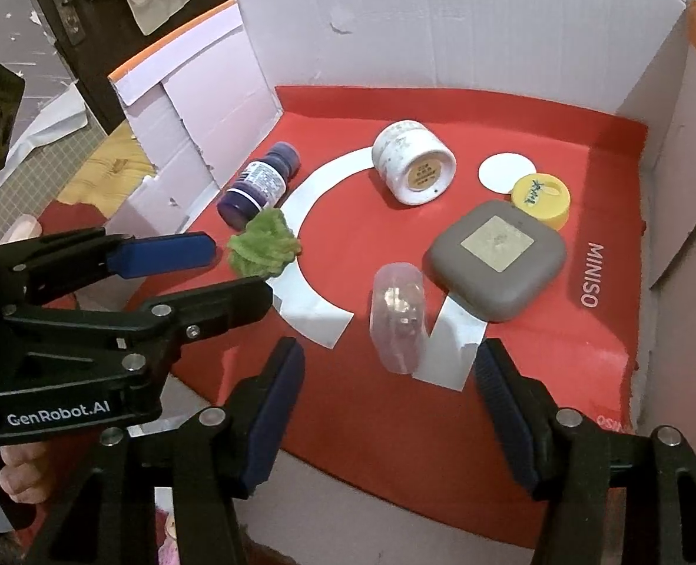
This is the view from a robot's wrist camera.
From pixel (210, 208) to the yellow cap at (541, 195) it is 20.1 centimeters.
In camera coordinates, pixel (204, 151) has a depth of 22.0 centimeters.
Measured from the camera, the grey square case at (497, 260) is 13.0 centimeters away.
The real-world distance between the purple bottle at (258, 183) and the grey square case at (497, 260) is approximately 13.1 centimeters.
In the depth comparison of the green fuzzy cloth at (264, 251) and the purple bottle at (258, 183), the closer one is the green fuzzy cloth.
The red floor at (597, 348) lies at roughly 11.4 centimeters from the camera.
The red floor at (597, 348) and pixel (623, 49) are 14.2 centimeters apart.
